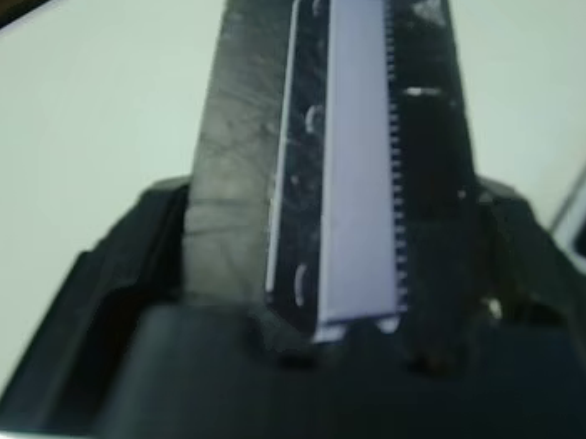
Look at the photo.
Is the spot at 368,191 further back in the scene than the spot at 116,182? Answer in JSON.
=> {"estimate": false}
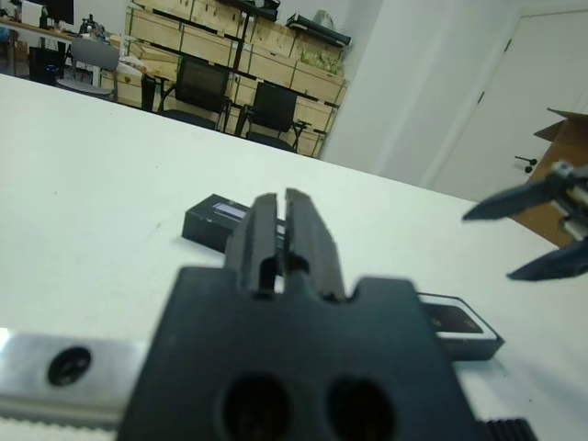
Is the spot at 421,199 further back in the scene than the spot at 145,31? Answer in JSON.
=> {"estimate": false}
